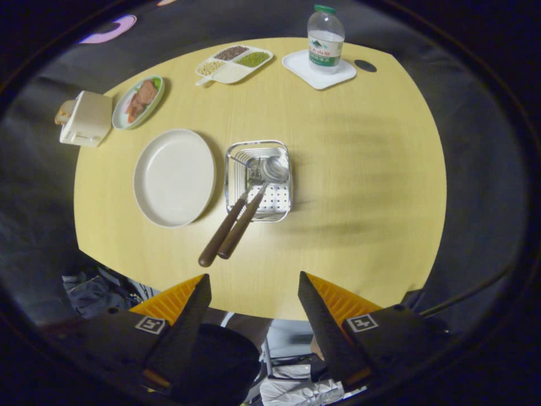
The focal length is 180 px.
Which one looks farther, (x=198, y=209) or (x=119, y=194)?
(x=119, y=194)

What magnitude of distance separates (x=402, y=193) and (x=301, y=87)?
0.984 feet

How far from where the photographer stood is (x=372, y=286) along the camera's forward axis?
282mm

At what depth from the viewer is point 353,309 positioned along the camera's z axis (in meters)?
0.082

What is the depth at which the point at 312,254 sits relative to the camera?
301mm

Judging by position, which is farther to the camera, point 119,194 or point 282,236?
point 119,194

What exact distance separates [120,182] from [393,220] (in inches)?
24.66

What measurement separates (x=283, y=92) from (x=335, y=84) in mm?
111

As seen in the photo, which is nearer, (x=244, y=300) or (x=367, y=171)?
(x=367, y=171)

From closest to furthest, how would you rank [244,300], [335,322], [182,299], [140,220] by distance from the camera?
1. [335,322]
2. [182,299]
3. [244,300]
4. [140,220]

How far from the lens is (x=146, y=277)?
35.2 cm

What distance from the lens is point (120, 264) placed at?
14.42 inches

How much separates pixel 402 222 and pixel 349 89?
0.311 m

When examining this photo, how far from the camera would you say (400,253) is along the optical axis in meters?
0.273

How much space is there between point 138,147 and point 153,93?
0.173 meters

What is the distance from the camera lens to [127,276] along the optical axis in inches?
14.28

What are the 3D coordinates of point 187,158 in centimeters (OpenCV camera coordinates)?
(-16.0, -10.1, 32.7)

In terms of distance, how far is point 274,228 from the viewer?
1.024ft

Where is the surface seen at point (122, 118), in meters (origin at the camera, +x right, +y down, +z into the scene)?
(-0.442, -0.308, 0.363)

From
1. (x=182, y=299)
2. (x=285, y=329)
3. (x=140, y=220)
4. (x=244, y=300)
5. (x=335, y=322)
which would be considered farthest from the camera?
(x=285, y=329)

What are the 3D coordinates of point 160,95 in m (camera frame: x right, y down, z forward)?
(-0.272, -0.325, 0.331)

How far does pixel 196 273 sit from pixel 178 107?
43.1 cm

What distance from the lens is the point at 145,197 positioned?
0.339 metres
